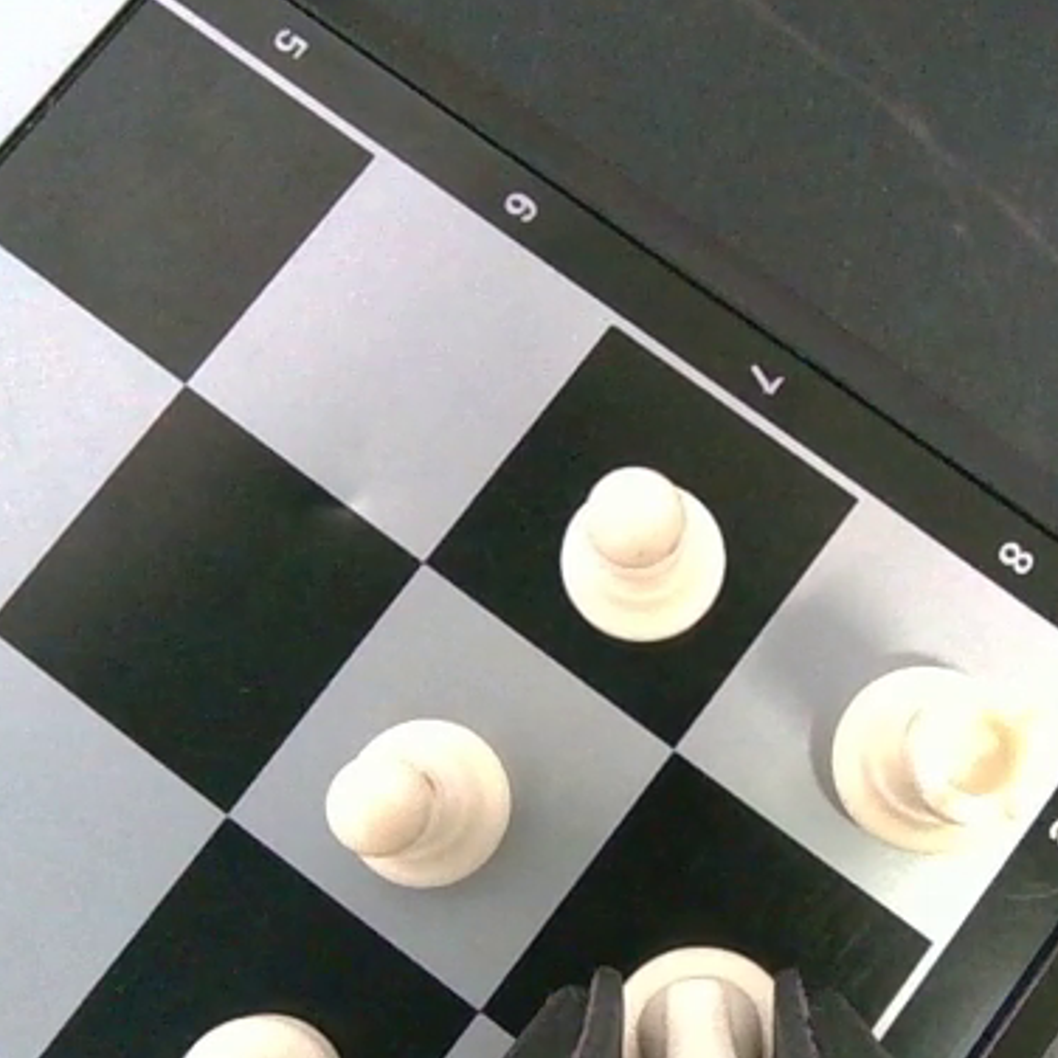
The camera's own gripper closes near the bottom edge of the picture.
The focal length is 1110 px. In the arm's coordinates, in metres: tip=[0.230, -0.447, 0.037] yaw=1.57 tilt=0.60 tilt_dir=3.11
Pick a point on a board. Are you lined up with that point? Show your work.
Board: at (218, 370)
Going straight down, the gripper lands at: (701, 1045)
Gap right in the image: about -0.050 m
Gap up in the image: about 0.065 m
Image right, in the arm's axes = (cos(yaw), sin(yaw)) = (cos(1.57), sin(1.57)) = (0.001, 1.000)
Image up, in the arm's axes = (-sin(yaw), cos(yaw)) = (-1.000, 0.001)
Move = gap right * image right + gap up * image up = -0.050 * (0.001, 1.000) + 0.065 * (-1.000, 0.001) = (-0.065, -0.050) m
New position = tip + move = (0.230, -0.447) + (-0.065, -0.050) = (0.165, -0.497) m
Length of the move = sqrt((-0.065)^2 + (-0.050)^2) = 0.082 m
Lined up (within 0.02 m)? 0.082 >= 0.02, so no
